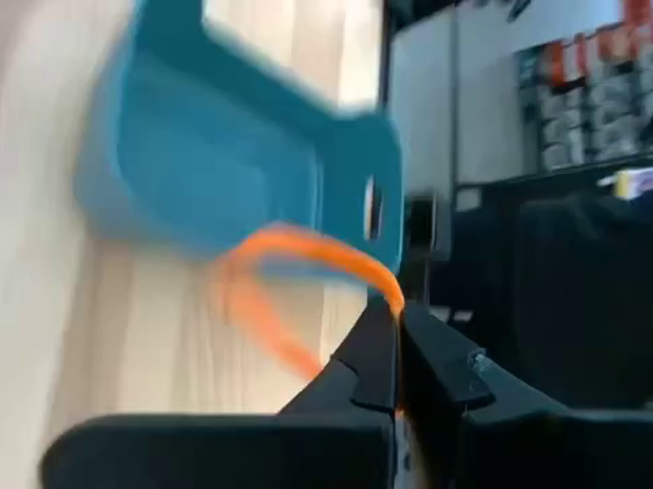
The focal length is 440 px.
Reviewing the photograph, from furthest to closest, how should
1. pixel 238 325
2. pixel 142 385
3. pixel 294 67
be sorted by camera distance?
pixel 294 67 → pixel 238 325 → pixel 142 385

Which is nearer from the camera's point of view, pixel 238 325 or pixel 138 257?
pixel 138 257

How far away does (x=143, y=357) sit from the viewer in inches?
7.52

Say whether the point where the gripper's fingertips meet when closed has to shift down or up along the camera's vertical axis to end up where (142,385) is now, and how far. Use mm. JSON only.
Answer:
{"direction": "down", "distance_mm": 39}

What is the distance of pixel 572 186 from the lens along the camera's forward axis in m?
1.987

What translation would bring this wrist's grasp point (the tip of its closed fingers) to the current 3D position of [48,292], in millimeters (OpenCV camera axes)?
(-120, -2, 60)

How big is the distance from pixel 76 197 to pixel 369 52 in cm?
25.4

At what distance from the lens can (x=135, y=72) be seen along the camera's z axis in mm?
201

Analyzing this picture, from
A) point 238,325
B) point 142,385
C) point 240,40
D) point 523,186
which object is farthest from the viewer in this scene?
point 523,186

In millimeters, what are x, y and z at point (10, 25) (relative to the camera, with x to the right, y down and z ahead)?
(-118, -82, 171)

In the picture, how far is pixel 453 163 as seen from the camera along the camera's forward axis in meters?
2.288

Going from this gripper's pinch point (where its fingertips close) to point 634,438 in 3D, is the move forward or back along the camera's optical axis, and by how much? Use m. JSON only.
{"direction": "back", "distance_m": 0.076}

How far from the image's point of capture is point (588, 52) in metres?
3.028

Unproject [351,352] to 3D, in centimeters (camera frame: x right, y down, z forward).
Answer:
(0.4, 1.9, 7.5)

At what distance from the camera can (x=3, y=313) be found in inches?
6.23

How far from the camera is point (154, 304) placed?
0.197 metres

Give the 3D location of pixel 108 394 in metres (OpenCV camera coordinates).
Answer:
(-0.087, 0.060, 0.179)

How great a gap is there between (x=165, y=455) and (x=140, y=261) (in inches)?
6.82

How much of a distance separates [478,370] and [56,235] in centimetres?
16.6

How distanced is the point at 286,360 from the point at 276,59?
7.12 inches

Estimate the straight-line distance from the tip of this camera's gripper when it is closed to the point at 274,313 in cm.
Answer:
14.5

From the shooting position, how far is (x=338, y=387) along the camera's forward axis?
6.3 centimetres

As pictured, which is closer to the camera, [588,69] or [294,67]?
[294,67]

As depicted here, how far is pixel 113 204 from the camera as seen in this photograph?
5.73 inches

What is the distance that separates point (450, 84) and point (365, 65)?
7.470 feet

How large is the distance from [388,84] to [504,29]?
344.1 cm
